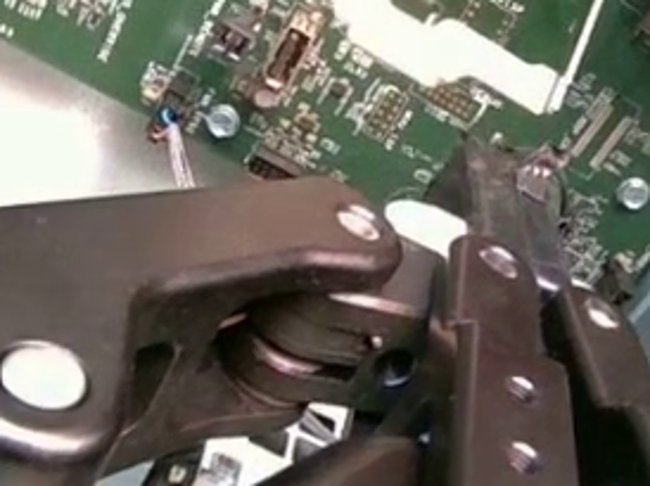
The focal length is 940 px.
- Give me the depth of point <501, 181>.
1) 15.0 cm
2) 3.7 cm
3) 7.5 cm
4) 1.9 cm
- 1
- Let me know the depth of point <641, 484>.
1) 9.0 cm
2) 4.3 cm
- 1
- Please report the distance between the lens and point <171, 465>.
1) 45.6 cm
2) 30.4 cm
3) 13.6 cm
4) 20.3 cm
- 4
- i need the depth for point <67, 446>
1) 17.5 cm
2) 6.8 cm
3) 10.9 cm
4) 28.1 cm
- 2
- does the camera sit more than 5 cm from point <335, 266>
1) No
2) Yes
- 2
